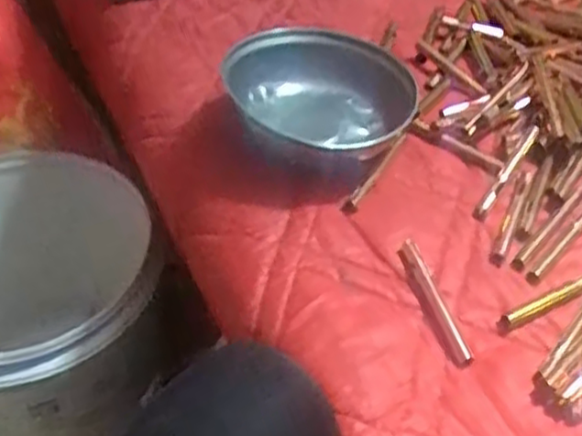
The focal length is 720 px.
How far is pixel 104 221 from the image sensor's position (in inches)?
36.53

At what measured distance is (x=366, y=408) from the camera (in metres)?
0.39

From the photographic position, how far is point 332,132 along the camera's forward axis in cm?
53.0

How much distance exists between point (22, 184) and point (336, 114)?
431mm

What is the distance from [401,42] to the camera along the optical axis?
2.050 feet

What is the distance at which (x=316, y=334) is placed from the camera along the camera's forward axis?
420 mm

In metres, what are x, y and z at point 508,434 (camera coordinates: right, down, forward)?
(0.118, 0.118, 0.388)

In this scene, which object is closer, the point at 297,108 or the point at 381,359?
the point at 381,359

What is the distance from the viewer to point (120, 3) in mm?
663

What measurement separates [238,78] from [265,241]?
133 mm

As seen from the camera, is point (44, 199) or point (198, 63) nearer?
point (198, 63)

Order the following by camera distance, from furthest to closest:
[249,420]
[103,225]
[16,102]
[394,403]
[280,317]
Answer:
1. [103,225]
2. [16,102]
3. [280,317]
4. [394,403]
5. [249,420]

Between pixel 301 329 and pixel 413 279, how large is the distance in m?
0.08

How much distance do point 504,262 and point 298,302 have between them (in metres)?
0.14

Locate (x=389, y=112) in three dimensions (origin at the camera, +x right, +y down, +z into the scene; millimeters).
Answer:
(75, -80, 543)

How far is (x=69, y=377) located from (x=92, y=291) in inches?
15.29

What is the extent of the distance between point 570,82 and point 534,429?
1.000 feet

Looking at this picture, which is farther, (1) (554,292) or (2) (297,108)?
(2) (297,108)

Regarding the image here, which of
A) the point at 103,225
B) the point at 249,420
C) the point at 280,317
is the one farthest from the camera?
the point at 103,225

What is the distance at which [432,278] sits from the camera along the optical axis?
45.6 centimetres

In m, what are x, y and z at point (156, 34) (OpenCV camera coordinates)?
(-0.116, -0.159, 0.631)

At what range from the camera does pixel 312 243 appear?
47.4 cm

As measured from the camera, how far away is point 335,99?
0.56 metres
